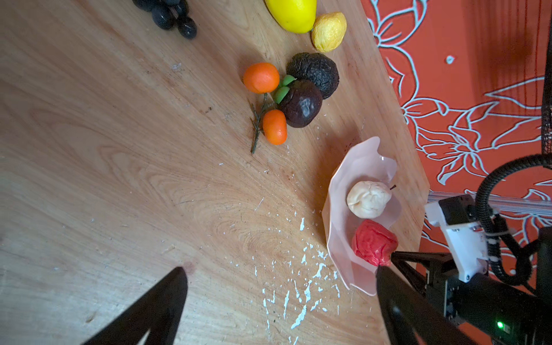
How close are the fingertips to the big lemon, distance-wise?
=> about 285 mm
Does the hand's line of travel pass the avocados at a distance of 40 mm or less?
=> no
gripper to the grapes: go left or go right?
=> left
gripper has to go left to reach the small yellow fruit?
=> no
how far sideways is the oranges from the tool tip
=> left 19 mm
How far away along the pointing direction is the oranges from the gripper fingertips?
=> about 180 mm
